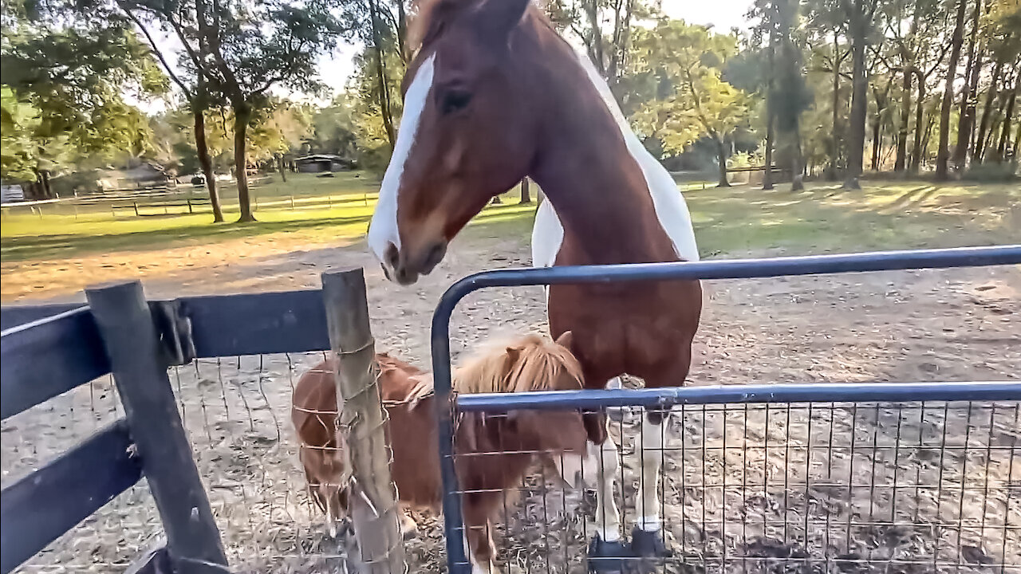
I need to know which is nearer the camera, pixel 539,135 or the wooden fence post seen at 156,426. wooden fence post seen at 156,426
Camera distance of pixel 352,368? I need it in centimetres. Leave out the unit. 188.3
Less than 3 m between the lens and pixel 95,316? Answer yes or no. Yes.
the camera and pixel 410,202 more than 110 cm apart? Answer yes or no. Yes.
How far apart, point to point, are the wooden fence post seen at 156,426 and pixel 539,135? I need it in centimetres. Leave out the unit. 164.9
